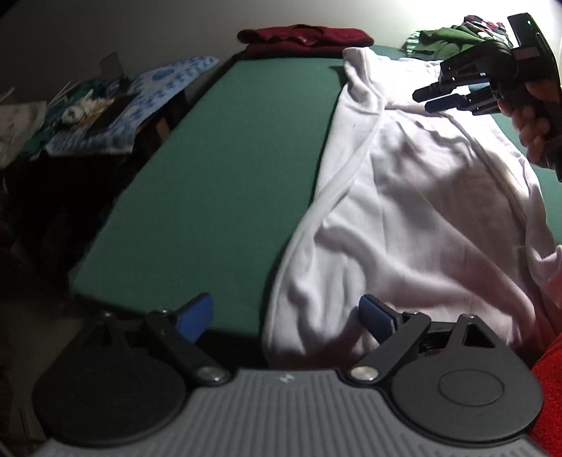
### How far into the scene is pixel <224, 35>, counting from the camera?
632 mm

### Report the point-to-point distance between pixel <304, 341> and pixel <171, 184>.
210 mm

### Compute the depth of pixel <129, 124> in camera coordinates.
404 mm

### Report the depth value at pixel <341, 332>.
152 mm

